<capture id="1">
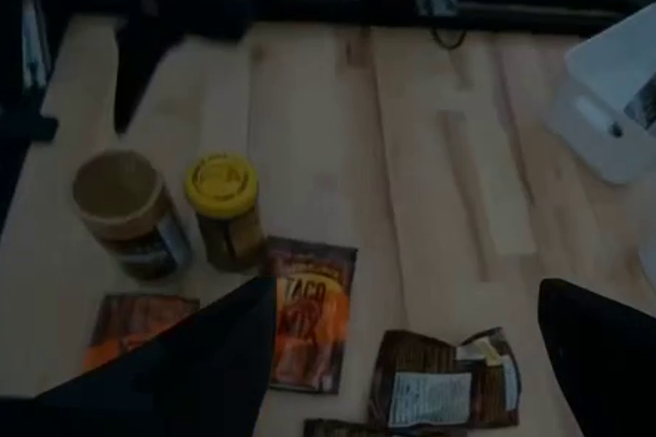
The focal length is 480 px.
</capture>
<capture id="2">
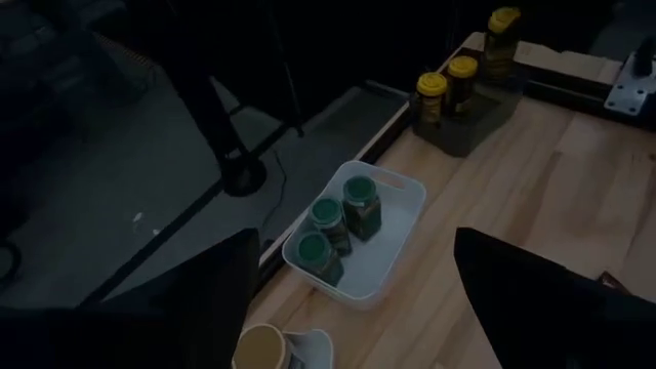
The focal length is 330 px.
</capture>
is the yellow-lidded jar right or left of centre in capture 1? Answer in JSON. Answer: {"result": "left"}
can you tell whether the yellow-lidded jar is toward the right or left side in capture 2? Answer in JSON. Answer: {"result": "right"}
